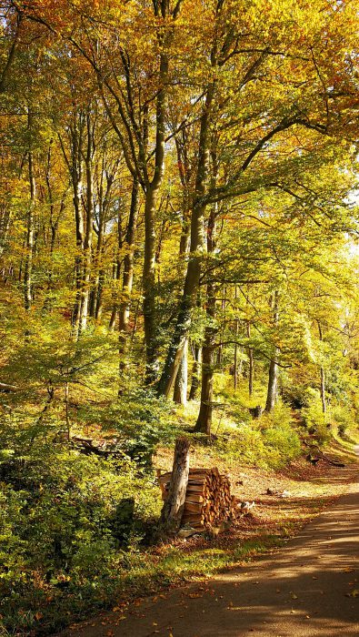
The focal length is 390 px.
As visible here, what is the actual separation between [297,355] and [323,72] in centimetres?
702

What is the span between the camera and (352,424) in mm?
33500

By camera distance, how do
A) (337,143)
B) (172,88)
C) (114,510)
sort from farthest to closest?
(172,88) > (337,143) > (114,510)

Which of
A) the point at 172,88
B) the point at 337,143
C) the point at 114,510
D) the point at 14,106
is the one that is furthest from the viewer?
the point at 14,106

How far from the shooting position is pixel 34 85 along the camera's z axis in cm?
1343

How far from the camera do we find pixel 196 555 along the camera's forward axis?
6316mm

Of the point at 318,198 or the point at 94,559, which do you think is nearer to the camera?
the point at 94,559

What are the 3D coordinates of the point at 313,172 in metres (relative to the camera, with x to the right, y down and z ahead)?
(3.39, -3.70, 9.98)

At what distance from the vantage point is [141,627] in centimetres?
434

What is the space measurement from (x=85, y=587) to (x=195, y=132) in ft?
49.6

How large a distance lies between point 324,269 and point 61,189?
63.1 feet

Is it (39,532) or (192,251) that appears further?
(192,251)

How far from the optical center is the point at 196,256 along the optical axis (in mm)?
10664

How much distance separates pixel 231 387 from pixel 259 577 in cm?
2015

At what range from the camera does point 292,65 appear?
10031 mm

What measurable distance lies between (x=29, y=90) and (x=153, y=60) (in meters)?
5.48

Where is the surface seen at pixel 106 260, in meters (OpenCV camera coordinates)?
(-2.71, -2.15, 14.66)

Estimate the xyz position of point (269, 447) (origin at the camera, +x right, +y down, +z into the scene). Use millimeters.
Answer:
(3569, 5101, 15594)

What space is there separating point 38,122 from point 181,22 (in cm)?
699

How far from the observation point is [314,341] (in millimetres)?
13273

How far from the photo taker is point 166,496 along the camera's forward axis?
24.3ft

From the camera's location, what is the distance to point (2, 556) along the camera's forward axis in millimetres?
4898

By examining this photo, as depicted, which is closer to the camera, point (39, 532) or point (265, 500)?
point (39, 532)
